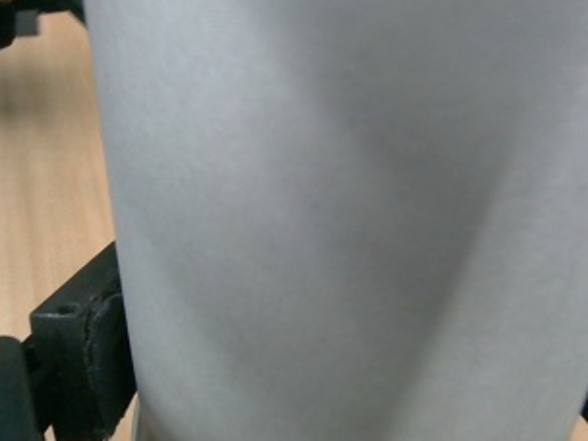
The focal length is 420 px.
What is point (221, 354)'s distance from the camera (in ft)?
0.179

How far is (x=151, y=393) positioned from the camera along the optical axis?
0.067 metres

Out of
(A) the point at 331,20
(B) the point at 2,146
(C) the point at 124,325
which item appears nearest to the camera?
(A) the point at 331,20

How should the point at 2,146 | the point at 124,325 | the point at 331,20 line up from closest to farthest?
the point at 331,20 → the point at 124,325 → the point at 2,146

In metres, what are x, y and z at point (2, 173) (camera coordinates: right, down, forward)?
(-0.209, -0.034, 0.305)

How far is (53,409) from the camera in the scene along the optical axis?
2.58 inches

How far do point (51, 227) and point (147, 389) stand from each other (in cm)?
25.4

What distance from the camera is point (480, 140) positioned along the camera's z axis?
0.130ft

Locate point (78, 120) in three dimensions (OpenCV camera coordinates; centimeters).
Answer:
(-17.5, -8.1, 34.5)

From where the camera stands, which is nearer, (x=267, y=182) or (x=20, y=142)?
(x=267, y=182)

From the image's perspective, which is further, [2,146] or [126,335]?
[2,146]

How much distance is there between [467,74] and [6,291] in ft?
0.942

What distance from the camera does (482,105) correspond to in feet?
0.125

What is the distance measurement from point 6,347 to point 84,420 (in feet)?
0.056

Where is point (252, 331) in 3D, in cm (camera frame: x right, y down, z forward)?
(-0.5, 1.4, 5.1)

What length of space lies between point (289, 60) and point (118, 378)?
0.062 metres

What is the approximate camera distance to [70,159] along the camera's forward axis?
1.044 ft

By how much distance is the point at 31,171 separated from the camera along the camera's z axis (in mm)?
308

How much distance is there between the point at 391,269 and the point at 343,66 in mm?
21

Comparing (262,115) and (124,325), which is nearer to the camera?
(262,115)

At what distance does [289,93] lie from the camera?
0.130 ft

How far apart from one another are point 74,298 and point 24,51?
43.0 centimetres

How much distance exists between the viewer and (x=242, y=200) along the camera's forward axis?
0.148ft
